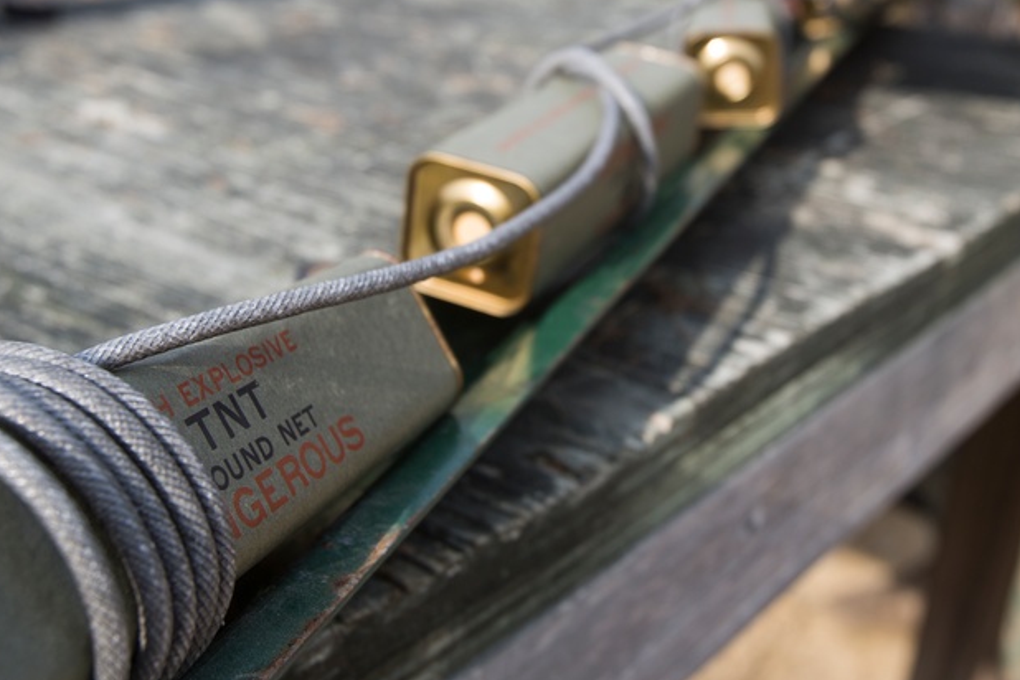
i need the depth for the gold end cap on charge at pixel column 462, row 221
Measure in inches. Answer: Maybe 22.0in.
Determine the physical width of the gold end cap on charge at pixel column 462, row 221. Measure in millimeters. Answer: Somewhere near 45mm.
